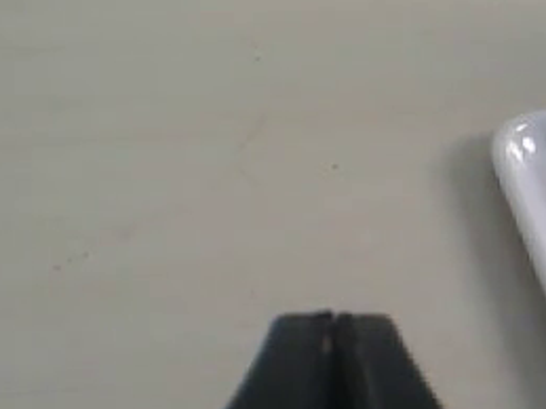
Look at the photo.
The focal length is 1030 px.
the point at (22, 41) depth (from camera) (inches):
19
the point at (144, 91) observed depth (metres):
0.46
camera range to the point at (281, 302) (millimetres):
365
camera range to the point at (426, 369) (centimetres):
34
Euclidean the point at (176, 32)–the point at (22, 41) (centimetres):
7
